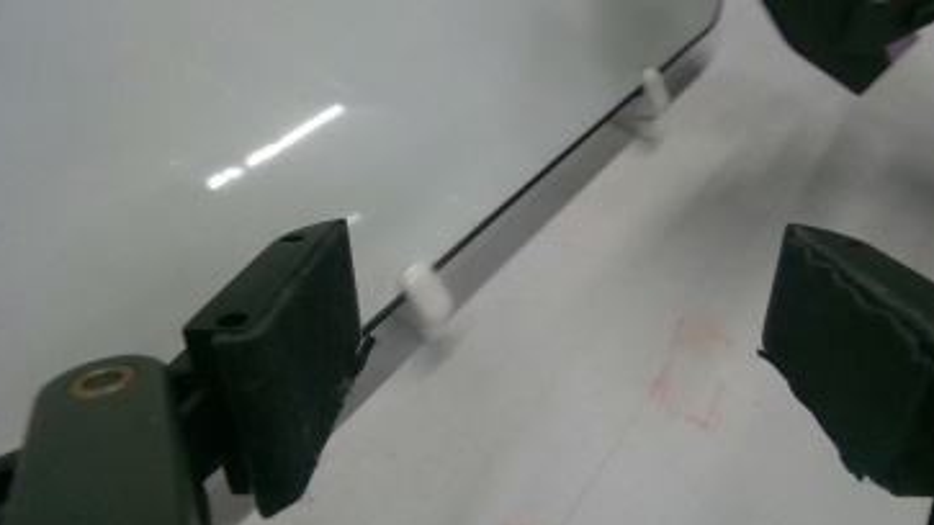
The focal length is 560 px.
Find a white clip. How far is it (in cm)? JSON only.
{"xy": [425, 292], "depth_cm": 19.1}
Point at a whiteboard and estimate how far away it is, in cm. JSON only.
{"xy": [201, 124], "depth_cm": 14.4}
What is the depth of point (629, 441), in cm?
20.5
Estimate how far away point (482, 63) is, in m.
0.207
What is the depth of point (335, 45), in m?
0.167
